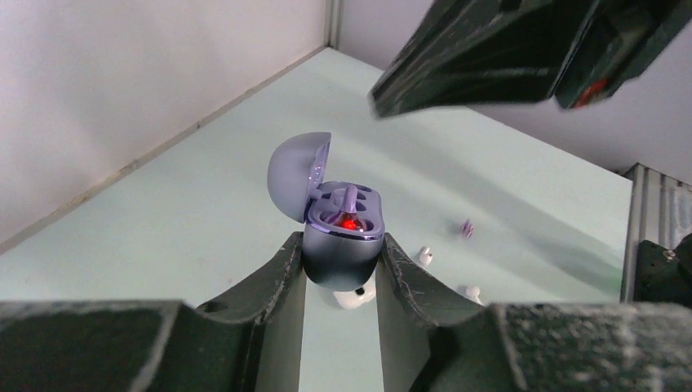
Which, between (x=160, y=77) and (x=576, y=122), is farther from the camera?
(x=576, y=122)

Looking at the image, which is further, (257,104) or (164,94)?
(257,104)

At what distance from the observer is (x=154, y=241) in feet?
1.535

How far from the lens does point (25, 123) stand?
411 millimetres

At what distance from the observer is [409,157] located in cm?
63.2

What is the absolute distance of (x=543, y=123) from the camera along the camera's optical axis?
0.745 metres

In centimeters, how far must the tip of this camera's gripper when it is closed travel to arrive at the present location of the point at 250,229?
37.5

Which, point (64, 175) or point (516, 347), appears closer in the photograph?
point (516, 347)

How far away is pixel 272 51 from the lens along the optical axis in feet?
2.355

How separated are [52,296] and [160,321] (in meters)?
0.510

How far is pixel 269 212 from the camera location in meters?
0.519

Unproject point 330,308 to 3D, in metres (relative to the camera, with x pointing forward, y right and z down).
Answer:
(0.073, -0.004, 0.023)

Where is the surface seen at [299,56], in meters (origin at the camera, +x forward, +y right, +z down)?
(0.806, -0.112, -0.321)

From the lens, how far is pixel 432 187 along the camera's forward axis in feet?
1.940

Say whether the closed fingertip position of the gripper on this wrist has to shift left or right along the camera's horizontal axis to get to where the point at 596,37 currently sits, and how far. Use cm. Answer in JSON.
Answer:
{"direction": "right", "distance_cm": 8.4}

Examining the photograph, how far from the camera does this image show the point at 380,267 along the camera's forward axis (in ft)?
0.397

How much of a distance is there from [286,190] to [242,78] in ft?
2.104

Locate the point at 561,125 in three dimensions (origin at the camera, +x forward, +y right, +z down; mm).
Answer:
(727, 445, -148)

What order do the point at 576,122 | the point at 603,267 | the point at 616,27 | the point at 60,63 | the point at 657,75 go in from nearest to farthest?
the point at 616,27
the point at 60,63
the point at 603,267
the point at 657,75
the point at 576,122

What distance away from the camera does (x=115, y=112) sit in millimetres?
496

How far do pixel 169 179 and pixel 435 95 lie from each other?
1.622 feet

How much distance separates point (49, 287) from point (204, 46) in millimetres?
405

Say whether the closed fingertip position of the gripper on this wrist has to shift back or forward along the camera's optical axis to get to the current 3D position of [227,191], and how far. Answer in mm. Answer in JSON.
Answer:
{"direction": "forward", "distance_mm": 386}

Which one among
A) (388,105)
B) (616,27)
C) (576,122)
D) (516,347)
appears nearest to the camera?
(516,347)

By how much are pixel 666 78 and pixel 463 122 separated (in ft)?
1.094

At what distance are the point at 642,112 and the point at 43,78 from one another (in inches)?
36.39

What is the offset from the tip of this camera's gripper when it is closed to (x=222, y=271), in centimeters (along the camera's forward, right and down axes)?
(30.2, -16.1, 7.8)
